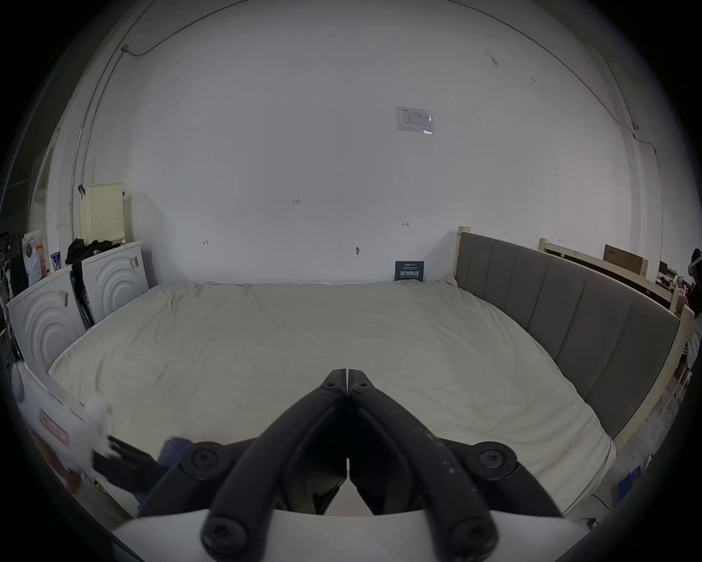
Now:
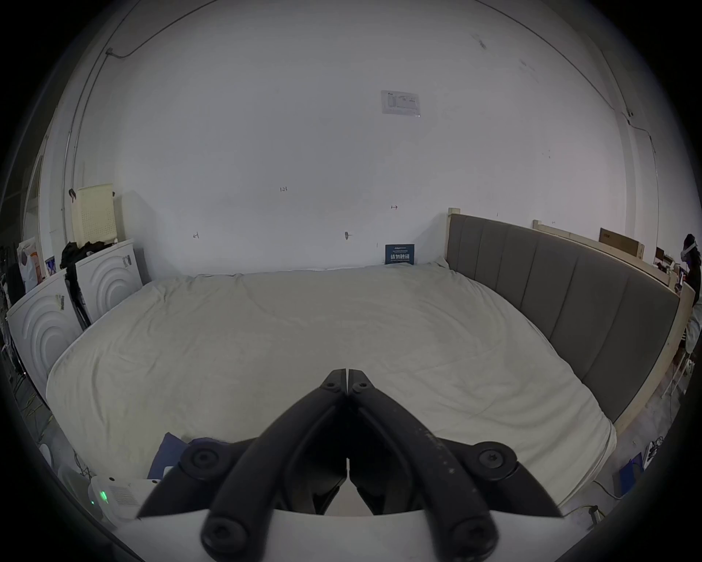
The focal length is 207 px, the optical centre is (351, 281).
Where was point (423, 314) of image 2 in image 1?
[434, 334]
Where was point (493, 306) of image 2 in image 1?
[502, 327]
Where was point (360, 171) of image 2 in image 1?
[373, 187]
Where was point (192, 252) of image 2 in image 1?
[201, 258]
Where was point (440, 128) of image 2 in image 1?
[452, 146]
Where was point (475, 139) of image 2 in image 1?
[486, 157]
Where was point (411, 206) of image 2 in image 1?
[422, 223]
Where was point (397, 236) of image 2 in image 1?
[407, 253]
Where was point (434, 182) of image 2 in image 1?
[445, 200]
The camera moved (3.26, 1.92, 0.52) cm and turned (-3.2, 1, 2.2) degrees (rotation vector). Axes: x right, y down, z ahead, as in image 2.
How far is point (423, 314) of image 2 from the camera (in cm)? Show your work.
Match in image 1: (434, 334)
Lens distortion: small
Without the rotation = (434, 334) rotated by (3.2, -1, -2.2) degrees = (431, 318)
Shift in x = 431 - 423 = 8 px, too small to triangulate
Depth by eye ≈ 64.0 cm
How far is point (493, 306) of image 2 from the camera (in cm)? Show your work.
Match in image 1: (502, 327)
Lens distortion: too large to triangulate
Depth by eye ≈ 60.7 cm
